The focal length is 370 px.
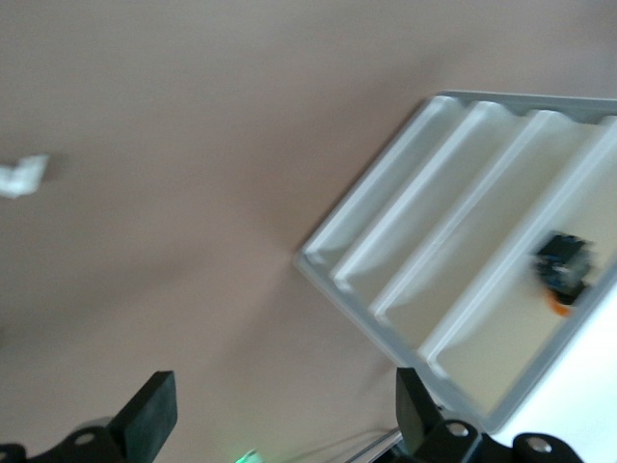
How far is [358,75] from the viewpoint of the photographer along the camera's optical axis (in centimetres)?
40.5

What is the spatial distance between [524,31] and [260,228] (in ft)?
1.433

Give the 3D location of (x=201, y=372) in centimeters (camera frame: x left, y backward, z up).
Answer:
(13.5, -45.5, -16.8)

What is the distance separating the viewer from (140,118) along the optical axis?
1.064 feet

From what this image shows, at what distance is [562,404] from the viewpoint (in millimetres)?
268

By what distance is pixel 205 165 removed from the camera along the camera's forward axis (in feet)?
1.201

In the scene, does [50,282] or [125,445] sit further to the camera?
[50,282]

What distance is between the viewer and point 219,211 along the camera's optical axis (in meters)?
0.390

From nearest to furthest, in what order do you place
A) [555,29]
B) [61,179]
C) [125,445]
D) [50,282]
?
[125,445] < [61,179] < [50,282] < [555,29]

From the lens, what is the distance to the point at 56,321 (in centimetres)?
35.5

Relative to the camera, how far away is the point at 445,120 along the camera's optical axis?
44.3 cm

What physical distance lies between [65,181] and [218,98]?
0.496 feet

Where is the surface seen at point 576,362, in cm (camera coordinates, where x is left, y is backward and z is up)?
(-18.2, -25.4, -8.7)

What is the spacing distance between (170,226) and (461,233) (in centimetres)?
27.8

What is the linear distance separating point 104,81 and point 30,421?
34.4 centimetres

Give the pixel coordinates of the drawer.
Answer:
(501, 328)

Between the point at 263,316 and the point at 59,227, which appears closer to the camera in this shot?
the point at 59,227

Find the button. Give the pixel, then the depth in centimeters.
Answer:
(562, 274), 28.1 centimeters

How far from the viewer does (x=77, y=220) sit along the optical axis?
1.085ft
